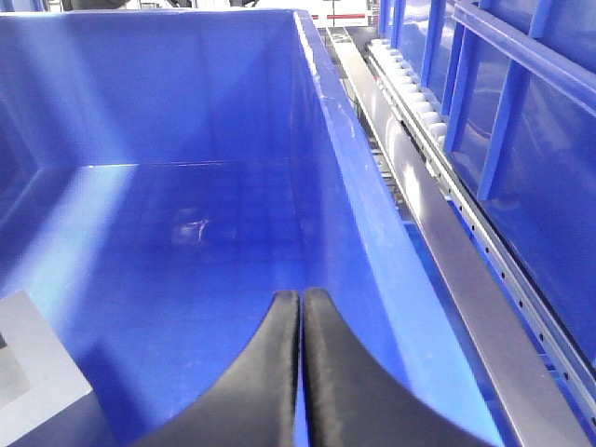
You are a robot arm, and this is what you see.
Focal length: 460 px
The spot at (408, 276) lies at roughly 6 inches from the camera.
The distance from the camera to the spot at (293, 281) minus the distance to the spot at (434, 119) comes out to -11 inches.
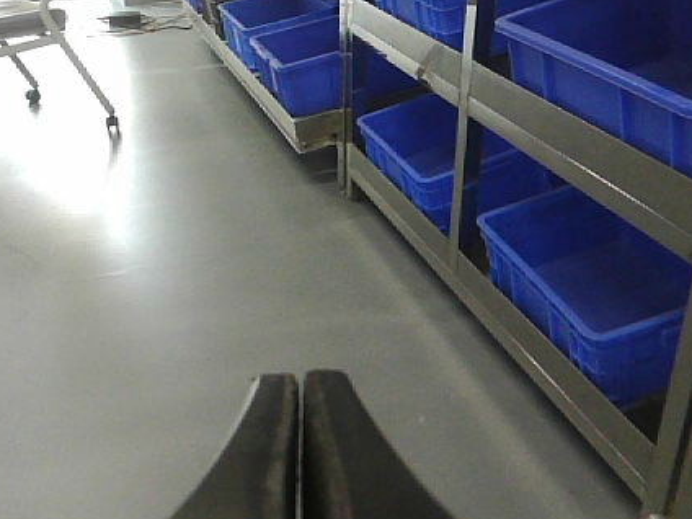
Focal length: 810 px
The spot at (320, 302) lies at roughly 73 inches from the camera.
